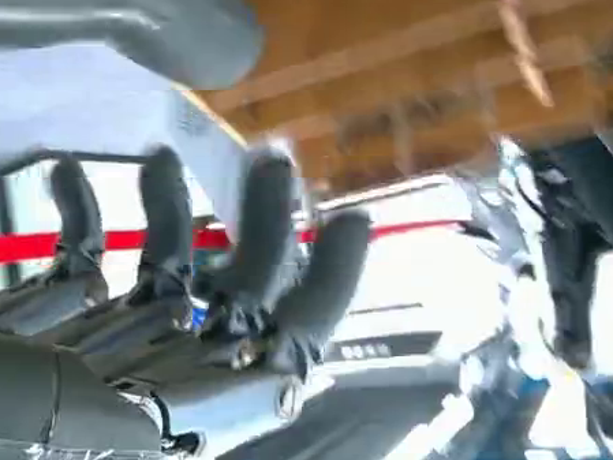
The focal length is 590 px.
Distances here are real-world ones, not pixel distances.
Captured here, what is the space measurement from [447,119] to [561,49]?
1.56 inches

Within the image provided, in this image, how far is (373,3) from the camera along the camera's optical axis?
0.194 metres

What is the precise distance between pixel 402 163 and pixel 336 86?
3.7 centimetres

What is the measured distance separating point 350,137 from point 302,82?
0.027 m

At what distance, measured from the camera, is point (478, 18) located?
0.186m

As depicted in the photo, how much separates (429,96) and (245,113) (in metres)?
0.068

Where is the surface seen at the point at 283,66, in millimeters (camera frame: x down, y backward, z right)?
(-57, -206, -9)

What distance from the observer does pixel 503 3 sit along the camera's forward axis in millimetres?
177

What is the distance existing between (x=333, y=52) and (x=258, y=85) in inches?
1.21

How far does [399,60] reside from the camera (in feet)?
0.675

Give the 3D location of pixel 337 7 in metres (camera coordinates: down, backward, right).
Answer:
(-0.075, -0.199, 0.010)

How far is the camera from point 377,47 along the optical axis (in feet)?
0.645

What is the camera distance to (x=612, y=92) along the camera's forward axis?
0.181 metres

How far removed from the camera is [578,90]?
0.203m

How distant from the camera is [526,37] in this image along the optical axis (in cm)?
19.0

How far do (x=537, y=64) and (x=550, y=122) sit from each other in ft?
0.071

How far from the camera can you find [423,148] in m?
0.207

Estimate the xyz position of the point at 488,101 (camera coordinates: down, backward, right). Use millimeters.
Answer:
(-43, -203, 60)
